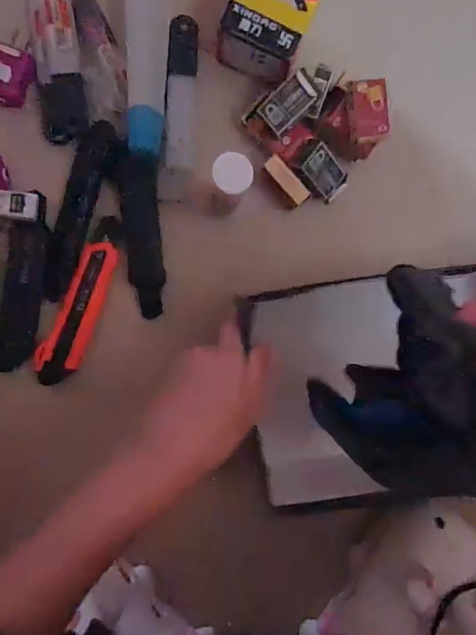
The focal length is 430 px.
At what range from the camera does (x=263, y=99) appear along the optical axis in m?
0.370

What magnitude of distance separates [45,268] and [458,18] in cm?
42.4

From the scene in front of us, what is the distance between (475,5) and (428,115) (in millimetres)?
87

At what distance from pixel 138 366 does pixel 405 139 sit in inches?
13.76

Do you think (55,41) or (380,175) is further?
(380,175)

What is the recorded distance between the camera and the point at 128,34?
1.200 ft

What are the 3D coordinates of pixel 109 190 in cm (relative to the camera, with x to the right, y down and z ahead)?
(-11.8, -11.7, 39.4)

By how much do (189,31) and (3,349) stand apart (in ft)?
1.074

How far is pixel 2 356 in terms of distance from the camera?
15.10 inches

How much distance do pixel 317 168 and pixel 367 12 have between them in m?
0.158

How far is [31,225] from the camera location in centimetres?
38.5

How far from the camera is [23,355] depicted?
1.282 ft

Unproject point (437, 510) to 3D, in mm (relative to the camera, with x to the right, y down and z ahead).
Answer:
(192, 185, 410)

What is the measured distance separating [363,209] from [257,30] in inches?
7.77

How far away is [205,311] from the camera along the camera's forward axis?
1.390 ft

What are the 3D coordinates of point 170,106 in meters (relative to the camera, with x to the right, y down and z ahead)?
(-0.060, -0.187, 0.379)

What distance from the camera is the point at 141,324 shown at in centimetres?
41.7

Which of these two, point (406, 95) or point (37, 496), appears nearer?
point (37, 496)

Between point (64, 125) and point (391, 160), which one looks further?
point (391, 160)

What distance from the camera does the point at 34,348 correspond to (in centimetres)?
39.3

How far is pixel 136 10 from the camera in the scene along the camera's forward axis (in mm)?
360
